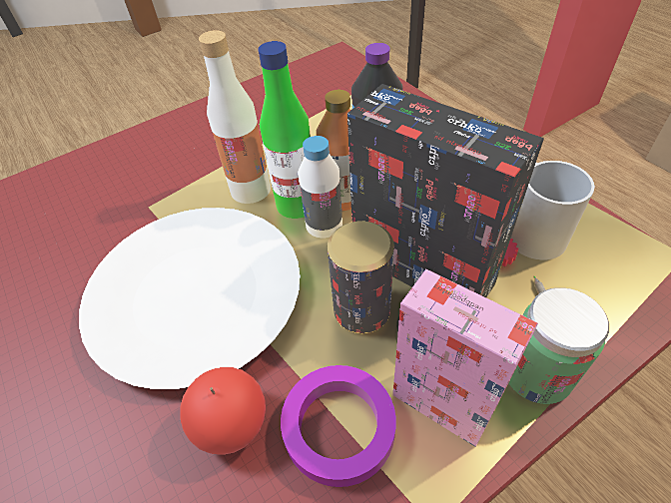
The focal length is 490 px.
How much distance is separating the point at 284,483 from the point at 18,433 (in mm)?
286

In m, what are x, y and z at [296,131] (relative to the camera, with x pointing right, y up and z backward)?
(-0.047, 0.141, -0.569)

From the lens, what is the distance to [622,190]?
67.71 inches

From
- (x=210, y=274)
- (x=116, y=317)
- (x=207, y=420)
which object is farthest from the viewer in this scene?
(x=210, y=274)

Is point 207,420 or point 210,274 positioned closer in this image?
point 207,420

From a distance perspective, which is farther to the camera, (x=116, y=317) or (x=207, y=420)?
(x=116, y=317)

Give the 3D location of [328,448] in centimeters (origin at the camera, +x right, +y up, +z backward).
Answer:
(-0.8, -19.2, -47.2)

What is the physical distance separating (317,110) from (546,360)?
0.58 metres

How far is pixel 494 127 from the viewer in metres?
0.43

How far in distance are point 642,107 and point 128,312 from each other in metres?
2.19

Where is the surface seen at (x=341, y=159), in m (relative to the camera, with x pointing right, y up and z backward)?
(0.008, 0.116, -0.608)

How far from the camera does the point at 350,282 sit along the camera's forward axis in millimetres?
475

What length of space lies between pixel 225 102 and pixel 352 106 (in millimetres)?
174

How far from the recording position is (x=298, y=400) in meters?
0.48

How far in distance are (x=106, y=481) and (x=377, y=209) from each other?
0.38 metres

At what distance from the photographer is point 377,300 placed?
1.652 ft

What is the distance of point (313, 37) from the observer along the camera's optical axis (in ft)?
8.43

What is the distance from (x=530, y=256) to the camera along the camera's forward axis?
0.61 m

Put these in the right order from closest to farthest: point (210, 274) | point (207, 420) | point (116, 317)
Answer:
point (207, 420) → point (116, 317) → point (210, 274)

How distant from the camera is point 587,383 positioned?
0.50 metres

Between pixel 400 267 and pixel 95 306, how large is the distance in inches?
14.45

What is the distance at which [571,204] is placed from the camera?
1.740ft

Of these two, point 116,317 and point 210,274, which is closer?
point 116,317
